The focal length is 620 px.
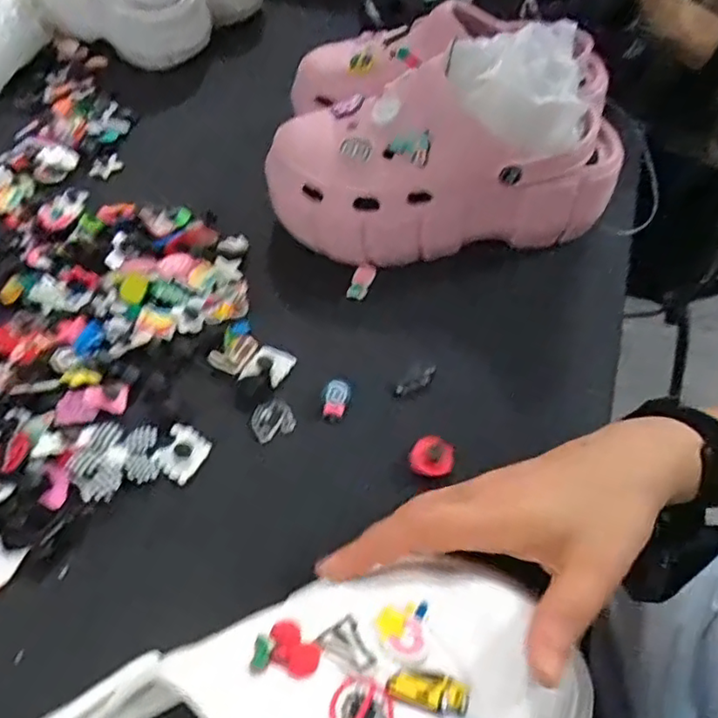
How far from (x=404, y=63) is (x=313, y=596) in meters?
0.402

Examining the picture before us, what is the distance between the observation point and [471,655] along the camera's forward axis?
0.827ft

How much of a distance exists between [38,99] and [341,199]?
0.406 meters

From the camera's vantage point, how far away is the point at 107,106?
609mm

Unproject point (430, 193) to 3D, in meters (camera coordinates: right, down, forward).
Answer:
(0.050, -0.116, 0.433)

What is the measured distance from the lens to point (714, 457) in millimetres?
311

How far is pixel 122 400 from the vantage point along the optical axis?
1.362 feet

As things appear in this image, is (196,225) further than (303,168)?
Yes

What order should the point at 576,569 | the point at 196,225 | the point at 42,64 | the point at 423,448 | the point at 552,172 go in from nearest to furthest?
the point at 576,569
the point at 423,448
the point at 552,172
the point at 196,225
the point at 42,64

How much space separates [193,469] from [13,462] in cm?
10.9

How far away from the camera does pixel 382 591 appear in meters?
0.274

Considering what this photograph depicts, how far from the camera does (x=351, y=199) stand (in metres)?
0.439

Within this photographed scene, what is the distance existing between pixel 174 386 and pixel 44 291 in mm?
140

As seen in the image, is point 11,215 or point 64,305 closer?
point 64,305

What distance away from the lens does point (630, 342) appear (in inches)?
42.94

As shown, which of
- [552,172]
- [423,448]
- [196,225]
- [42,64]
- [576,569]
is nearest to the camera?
[576,569]

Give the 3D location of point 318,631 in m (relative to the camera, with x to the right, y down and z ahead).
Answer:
(-0.016, 0.111, 0.258)

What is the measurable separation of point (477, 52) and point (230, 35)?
0.418 m

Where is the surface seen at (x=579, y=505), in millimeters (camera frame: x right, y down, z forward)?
(98, 65, 278)

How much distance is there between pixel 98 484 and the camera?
37.7cm

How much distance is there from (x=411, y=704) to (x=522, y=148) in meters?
0.342

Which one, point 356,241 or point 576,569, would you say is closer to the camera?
point 576,569

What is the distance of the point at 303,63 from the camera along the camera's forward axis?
52.5cm
